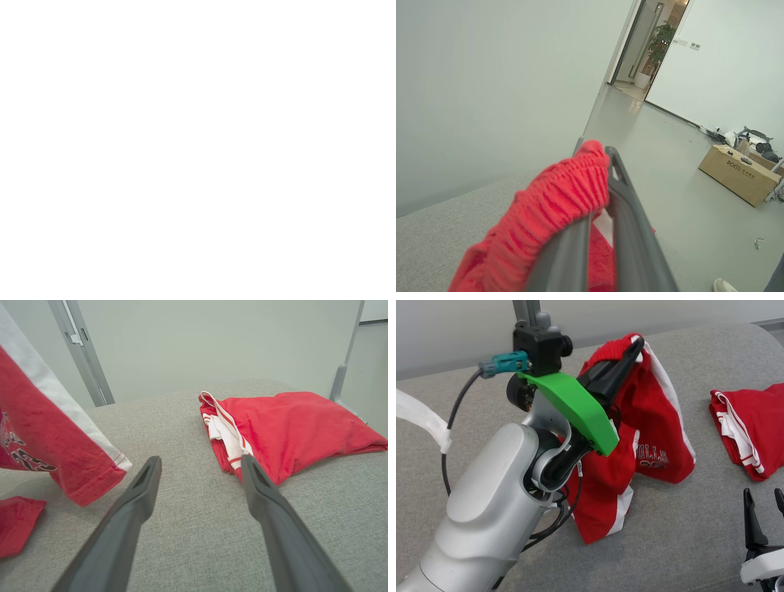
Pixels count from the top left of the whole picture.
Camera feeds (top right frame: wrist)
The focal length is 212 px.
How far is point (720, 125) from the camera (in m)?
3.571
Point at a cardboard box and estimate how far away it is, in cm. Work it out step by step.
Location: (737, 172)
Edge pixels: (729, 189), (748, 158)
Size in pixels = sqrt((748 - 729)**2 + (189 - 158)**2) = 36 px
Actual size ~ 32.1 cm
Depth = focal length * actual size / size in pixels = 212 * 32.1 / 36 = 189.0 cm
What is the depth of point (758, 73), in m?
3.142
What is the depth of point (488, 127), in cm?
71.3
